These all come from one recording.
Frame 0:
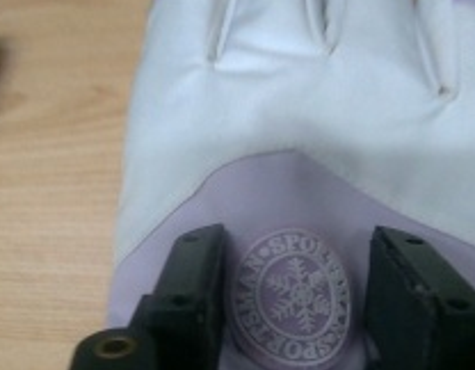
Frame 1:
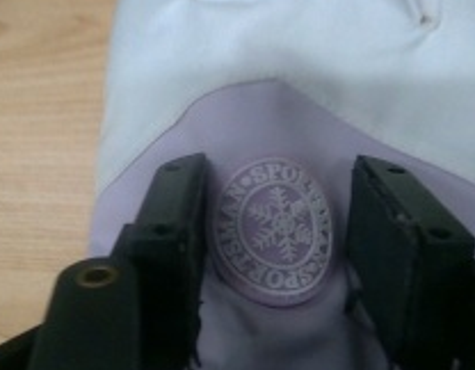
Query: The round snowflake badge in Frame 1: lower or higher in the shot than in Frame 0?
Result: Higher.
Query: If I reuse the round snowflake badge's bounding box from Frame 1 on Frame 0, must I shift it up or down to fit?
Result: Down.
